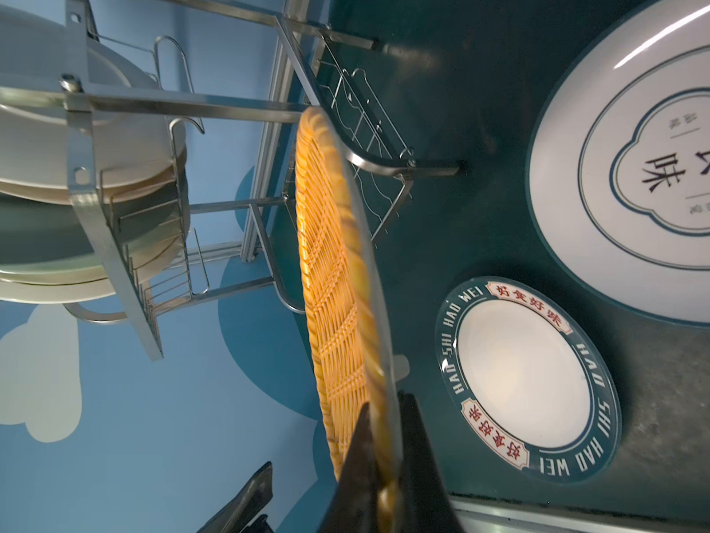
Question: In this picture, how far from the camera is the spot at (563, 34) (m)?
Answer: roughly 0.222 m

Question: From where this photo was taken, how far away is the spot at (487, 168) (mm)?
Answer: roughly 306 mm

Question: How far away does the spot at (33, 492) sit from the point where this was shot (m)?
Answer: roughly 0.680 m

